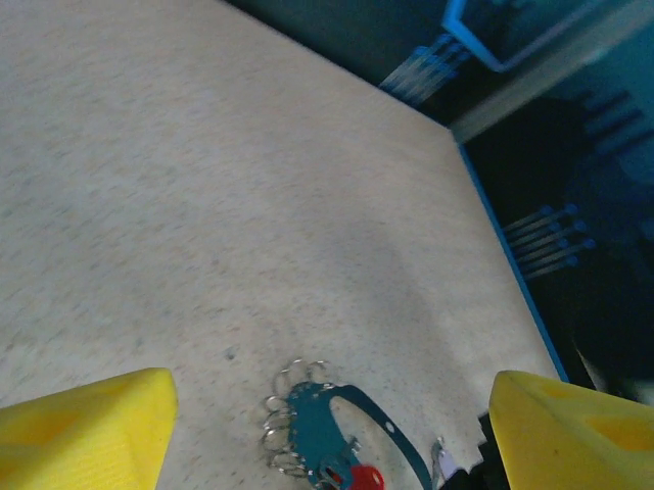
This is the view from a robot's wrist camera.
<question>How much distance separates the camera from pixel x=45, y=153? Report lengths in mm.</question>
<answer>roughly 256 millimetres</answer>
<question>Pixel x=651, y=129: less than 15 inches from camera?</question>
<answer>nope</answer>
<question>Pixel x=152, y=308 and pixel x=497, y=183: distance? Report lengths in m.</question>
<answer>roughly 0.803 metres</answer>
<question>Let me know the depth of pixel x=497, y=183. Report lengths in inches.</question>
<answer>roughly 34.4 inches</answer>
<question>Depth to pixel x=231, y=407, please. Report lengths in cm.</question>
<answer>roughly 26.8 centimetres</answer>
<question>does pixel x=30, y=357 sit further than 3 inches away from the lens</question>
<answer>yep</answer>
